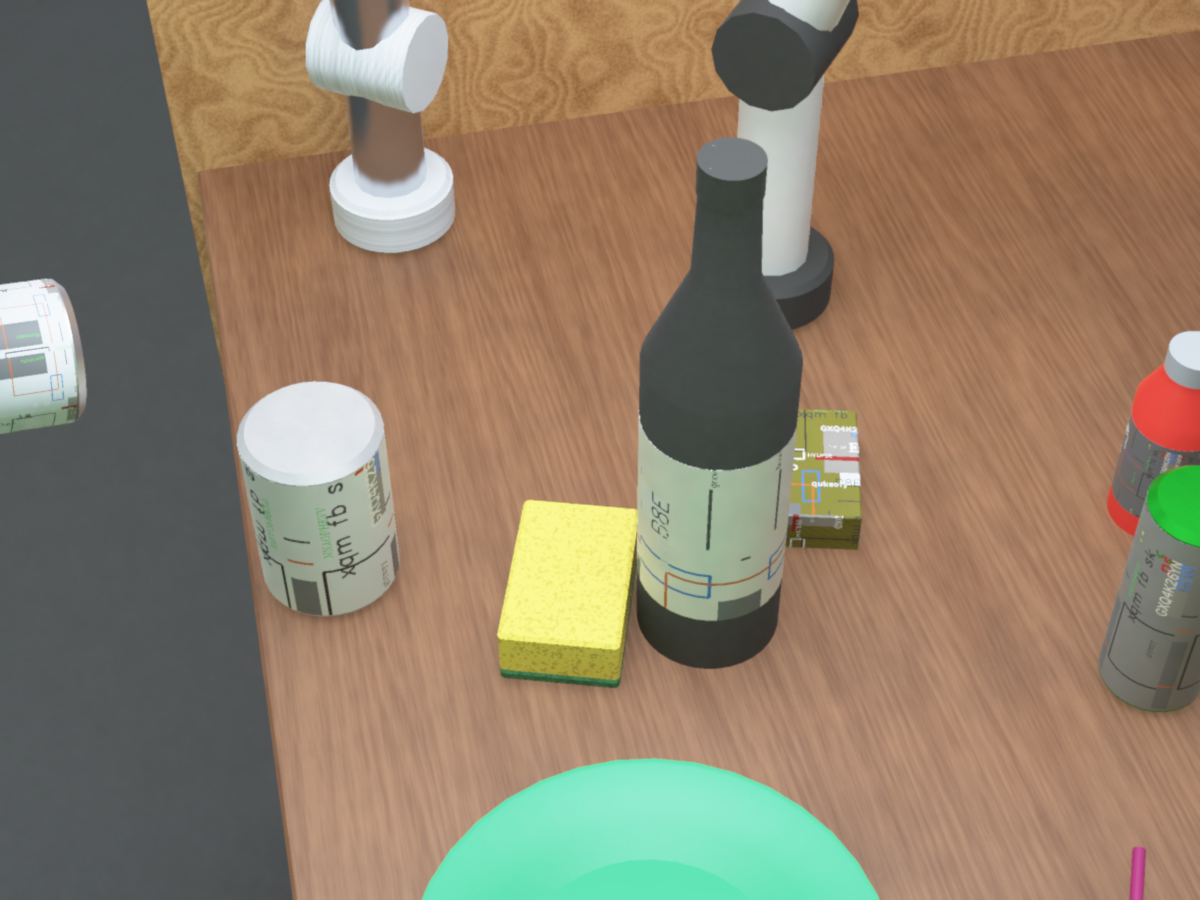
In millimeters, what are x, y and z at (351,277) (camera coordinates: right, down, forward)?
(-158, -110, 1210)

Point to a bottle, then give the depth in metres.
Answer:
(717, 432), 0.865 metres

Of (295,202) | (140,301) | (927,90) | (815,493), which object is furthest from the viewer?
(140,301)

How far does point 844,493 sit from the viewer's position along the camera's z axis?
1.040m

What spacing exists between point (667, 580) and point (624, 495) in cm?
13.3

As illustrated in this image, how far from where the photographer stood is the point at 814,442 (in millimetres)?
1068

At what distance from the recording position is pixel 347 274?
121.2 centimetres

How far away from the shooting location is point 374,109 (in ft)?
3.811

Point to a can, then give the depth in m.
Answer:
[320,497], 0.946 m

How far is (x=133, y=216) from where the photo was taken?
2493 mm

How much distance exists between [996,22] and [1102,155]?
0.133 metres

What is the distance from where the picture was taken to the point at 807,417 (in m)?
1.082

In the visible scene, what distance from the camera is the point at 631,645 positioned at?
1002mm

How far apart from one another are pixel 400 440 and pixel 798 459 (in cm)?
23.3

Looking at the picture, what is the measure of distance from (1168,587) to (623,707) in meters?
0.276

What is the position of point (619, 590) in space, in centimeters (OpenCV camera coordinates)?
(1.0, 7.3, 98.2)

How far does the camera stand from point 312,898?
897 millimetres

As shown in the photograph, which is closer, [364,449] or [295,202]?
[364,449]

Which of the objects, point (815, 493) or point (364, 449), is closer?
point (364, 449)
